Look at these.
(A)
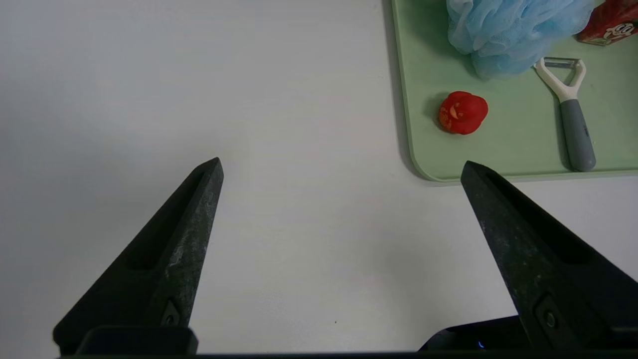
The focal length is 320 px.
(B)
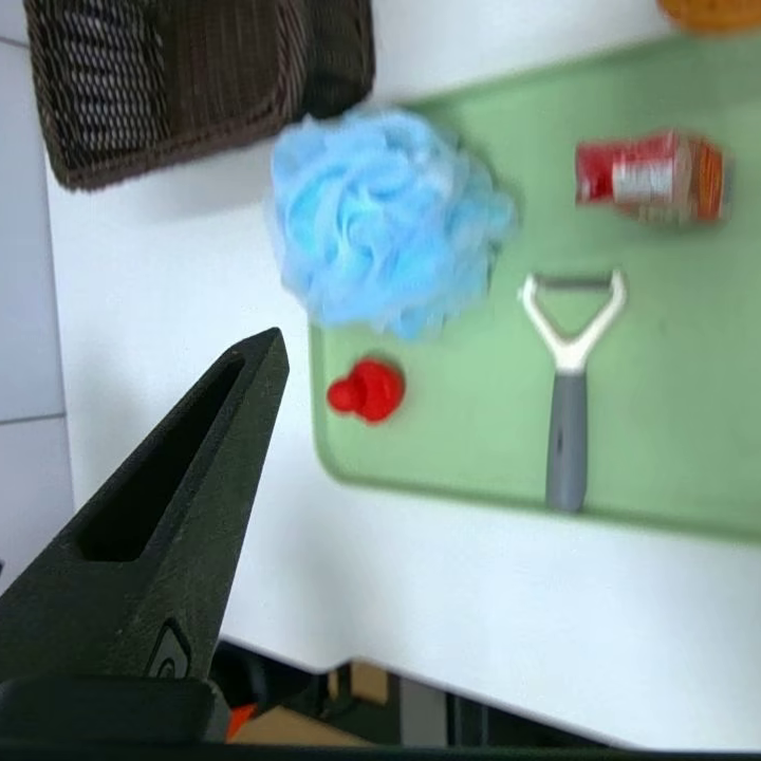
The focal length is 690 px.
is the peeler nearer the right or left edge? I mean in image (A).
Right.
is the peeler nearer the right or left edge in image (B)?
Right.
